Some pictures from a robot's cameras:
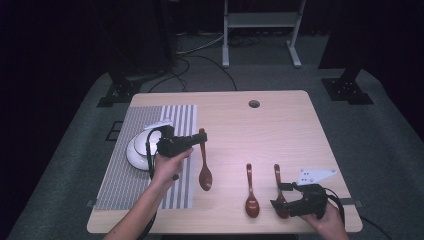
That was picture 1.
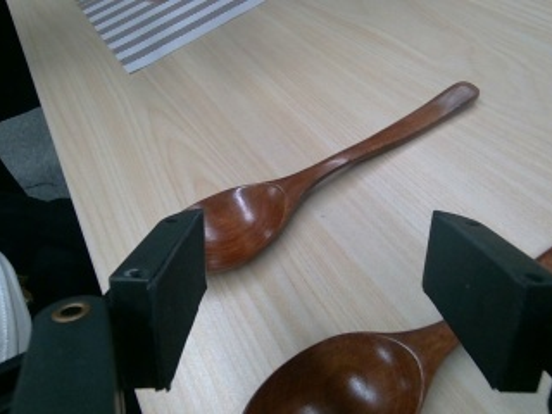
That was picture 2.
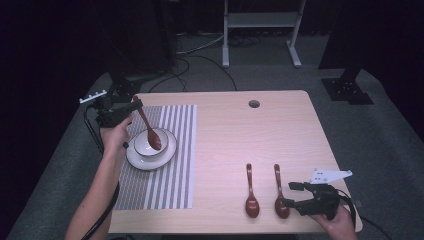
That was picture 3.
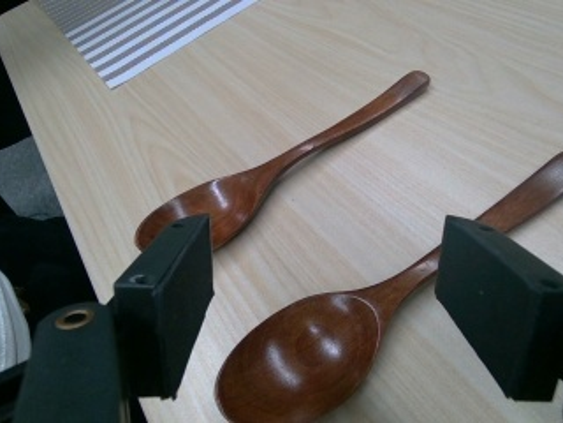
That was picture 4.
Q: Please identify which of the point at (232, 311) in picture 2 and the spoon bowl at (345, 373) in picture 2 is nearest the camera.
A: I'd say the spoon bowl at (345, 373) in picture 2.
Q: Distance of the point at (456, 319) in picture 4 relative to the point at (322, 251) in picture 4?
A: Approximately 9.0cm.
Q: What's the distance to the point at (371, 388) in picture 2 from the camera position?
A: I'd say 12.8cm.
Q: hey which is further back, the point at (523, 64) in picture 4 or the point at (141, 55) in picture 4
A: Farther: the point at (141, 55) in picture 4
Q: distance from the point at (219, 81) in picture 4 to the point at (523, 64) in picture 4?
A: That's roughly 19.6cm.
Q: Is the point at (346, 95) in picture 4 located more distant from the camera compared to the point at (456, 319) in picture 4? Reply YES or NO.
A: YES
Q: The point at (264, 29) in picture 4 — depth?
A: That's 30.9cm.
